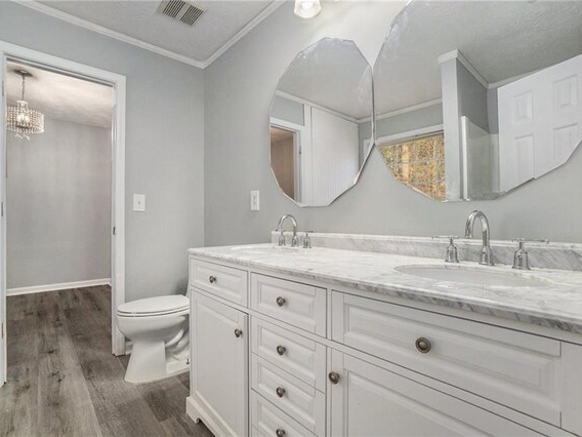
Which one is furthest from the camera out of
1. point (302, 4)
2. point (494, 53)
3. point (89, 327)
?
point (89, 327)

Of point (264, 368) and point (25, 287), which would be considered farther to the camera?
point (25, 287)

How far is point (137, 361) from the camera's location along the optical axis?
195 centimetres

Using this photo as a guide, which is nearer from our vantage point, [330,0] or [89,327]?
[330,0]

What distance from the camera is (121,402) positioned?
170 centimetres

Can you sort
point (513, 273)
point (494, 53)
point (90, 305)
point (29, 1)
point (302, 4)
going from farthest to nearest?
point (90, 305), point (29, 1), point (302, 4), point (494, 53), point (513, 273)

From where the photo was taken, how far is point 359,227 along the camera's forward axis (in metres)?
1.52

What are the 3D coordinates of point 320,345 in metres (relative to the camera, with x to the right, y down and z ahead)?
(0.09, 0.37, 0.90)

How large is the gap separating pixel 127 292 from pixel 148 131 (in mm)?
1257

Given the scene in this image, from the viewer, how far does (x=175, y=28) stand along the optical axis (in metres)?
2.23

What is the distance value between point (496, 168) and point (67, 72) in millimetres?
2675

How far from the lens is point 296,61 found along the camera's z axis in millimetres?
1838

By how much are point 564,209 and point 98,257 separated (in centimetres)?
523

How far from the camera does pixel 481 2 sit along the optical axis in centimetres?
111

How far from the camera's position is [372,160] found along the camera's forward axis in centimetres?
147

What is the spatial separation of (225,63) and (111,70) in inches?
33.2

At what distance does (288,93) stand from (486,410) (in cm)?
177

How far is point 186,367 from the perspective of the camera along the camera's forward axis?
2103 millimetres

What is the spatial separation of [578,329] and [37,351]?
3098 mm

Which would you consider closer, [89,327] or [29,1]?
[29,1]

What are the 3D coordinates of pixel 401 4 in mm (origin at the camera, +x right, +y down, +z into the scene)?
(481, -931, 1321)

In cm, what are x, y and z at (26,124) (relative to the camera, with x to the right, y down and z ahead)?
(-274, -97, 327)

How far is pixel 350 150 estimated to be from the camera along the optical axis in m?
1.53
